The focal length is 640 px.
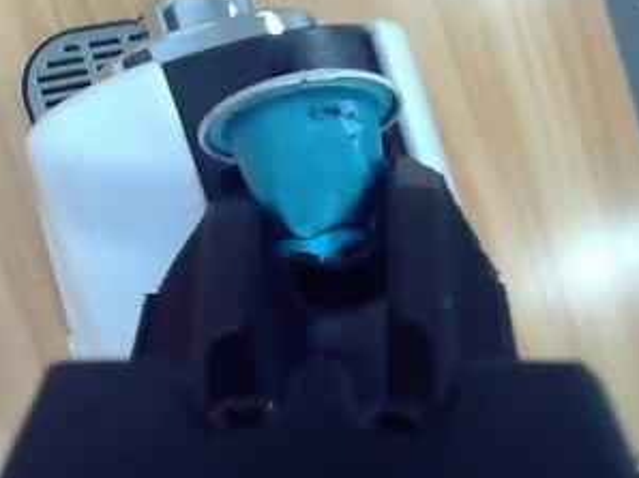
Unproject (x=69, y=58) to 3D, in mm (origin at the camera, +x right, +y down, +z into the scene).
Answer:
(-118, -85, 298)

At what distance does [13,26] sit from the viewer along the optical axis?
0.31m

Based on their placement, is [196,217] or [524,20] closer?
[196,217]

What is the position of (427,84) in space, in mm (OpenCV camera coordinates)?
(69, -99, 405)

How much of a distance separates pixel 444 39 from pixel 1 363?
1.044ft

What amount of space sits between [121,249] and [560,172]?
0.38 m

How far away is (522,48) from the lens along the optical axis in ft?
1.43

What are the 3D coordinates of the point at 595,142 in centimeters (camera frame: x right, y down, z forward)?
(19.9, -7.0, 45.6)

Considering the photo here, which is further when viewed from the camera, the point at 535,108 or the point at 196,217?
the point at 535,108

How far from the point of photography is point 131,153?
0.12m

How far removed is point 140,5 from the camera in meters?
0.34

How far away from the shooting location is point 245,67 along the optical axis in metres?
0.12

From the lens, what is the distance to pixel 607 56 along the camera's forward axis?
46.7cm

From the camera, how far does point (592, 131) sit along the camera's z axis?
456 mm

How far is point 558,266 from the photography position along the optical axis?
1.430ft

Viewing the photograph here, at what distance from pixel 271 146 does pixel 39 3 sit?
27.4cm

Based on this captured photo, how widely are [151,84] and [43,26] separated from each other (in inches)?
9.24

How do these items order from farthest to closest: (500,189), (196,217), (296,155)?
(500,189) → (196,217) → (296,155)

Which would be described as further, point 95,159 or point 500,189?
point 500,189

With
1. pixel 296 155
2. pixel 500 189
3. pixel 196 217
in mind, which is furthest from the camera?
pixel 500 189

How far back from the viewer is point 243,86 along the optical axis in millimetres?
124

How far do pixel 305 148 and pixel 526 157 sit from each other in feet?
1.19

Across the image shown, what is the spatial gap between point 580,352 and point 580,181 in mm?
119
